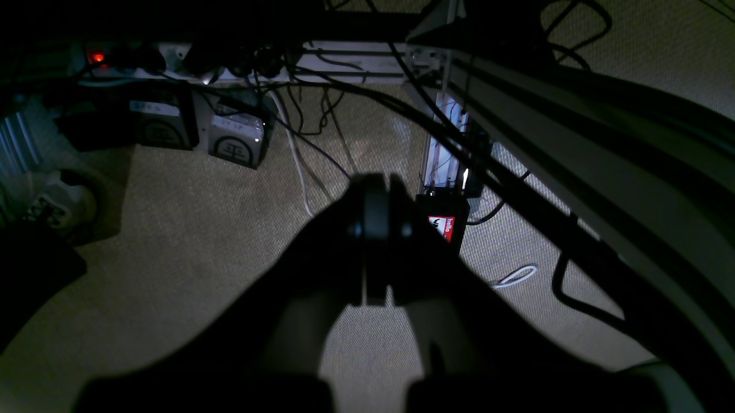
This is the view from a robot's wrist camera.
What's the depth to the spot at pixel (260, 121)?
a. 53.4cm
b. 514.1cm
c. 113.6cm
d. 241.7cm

a.

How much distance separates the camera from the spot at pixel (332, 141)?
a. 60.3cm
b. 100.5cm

a.

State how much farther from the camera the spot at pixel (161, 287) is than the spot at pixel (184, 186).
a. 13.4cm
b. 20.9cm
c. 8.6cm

a.

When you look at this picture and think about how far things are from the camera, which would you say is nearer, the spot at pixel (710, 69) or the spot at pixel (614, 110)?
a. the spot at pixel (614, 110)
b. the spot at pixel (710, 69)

a.

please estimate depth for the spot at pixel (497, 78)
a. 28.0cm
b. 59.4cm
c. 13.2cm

a.

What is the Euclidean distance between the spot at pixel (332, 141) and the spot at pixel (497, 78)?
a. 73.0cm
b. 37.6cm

b.

